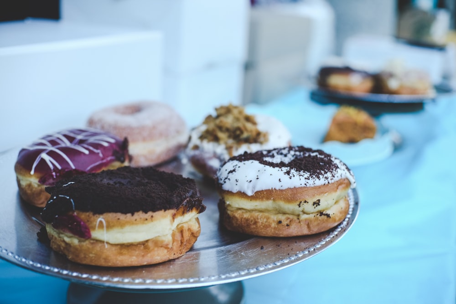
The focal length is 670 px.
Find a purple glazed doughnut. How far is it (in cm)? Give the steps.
Location: (66, 160)
Edges: (16, 177), (126, 139)
Span in pixels = sqrt((126 - 16)**2 + (177 - 139)**2) = 116 px
Physical span ~ 8.7 cm
Depth = focal length * physical span / span in pixels = 670 * 8.7 / 116 = 50.2 cm
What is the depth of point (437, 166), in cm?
71.8
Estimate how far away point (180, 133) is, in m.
0.638
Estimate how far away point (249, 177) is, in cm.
46.8
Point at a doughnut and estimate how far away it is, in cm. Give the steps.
Location: (123, 217)
Edges: (44, 220), (205, 208)
Span in pixels = sqrt((205 - 44)**2 + (220 - 208)**2) = 161 px
Physical span ~ 10.1 cm
Depth = focal length * physical span / span in pixels = 670 * 10.1 / 161 = 42.0 cm
